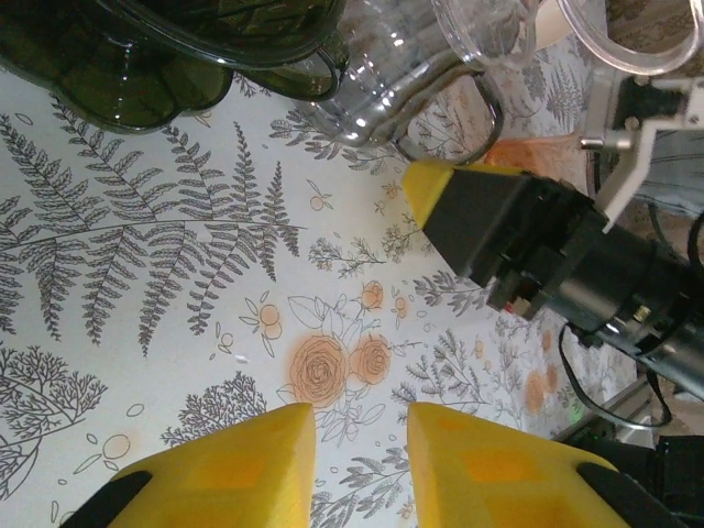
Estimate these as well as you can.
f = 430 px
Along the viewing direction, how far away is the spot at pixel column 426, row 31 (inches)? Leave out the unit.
6.9
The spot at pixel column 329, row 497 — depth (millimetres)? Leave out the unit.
226
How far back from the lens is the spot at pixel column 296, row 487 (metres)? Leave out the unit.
0.072
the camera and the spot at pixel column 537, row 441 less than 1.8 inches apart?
no
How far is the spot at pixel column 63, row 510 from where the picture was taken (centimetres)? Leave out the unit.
14.7
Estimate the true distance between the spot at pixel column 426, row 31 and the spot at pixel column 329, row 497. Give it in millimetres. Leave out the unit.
230
